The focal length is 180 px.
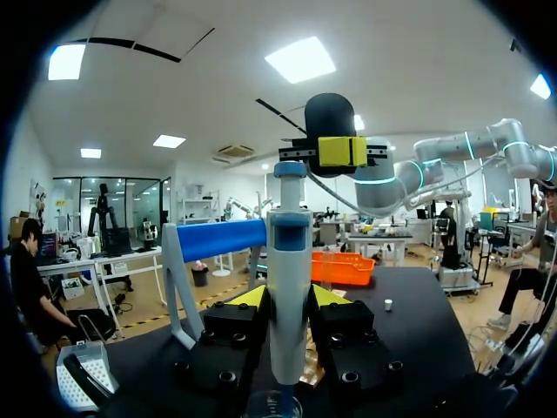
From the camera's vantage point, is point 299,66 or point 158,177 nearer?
point 299,66

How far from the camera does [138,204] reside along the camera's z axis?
430.4 centimetres

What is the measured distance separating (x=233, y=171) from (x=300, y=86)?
167.99 inches

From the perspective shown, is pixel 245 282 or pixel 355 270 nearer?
pixel 355 270

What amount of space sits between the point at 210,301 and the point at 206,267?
67.7 centimetres

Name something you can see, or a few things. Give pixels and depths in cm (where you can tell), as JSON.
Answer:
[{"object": "small white stopper", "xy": [389, 303], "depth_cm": 41.8}, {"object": "blue-and-white plastic pipette", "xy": [287, 252]}, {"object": "clear glass beaker", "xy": [274, 406]}, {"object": "shallow orange plastic tray", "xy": [344, 267], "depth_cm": 64.3}]

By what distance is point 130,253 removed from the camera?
3.987 ft

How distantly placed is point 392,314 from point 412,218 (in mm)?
4930

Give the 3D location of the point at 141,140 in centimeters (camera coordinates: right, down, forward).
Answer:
(-296.0, -157.5, 262.9)

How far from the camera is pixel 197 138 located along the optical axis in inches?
124.59

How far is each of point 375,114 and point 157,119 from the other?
363.9cm

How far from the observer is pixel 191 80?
151.4cm

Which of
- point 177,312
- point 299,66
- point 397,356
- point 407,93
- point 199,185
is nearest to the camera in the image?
point 397,356

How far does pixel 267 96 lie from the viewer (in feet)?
6.992

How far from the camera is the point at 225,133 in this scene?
3.183m

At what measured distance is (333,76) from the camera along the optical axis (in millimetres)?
1689

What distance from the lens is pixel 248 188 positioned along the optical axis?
6.304 meters

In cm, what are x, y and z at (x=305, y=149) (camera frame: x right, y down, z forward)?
(2.2, -8.2, 20.9)
